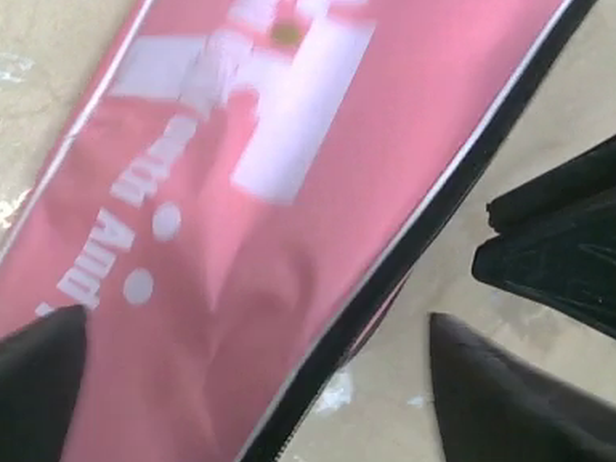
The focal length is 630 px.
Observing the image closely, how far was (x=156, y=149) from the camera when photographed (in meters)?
0.28

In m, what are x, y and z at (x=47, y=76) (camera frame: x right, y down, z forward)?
(-0.112, -0.066, 0.262)

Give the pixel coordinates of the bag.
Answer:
[295, 151]

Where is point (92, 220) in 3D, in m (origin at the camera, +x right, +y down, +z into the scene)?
(-0.091, -0.004, 0.261)

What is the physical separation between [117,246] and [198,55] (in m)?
0.10

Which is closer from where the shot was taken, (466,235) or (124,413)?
(124,413)

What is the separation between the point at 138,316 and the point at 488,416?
0.19 meters

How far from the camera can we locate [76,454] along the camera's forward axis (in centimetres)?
24.5

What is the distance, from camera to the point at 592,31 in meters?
0.42

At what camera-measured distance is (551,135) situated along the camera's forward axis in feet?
1.28

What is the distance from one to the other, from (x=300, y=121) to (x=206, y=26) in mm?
63

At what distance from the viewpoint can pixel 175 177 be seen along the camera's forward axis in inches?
10.98

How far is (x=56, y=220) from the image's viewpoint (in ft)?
0.84

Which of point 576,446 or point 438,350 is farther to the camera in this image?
point 438,350

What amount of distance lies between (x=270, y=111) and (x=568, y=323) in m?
0.22

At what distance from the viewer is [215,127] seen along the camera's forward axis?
0.950 ft

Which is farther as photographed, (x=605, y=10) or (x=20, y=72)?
(x=605, y=10)

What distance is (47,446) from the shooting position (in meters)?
0.12
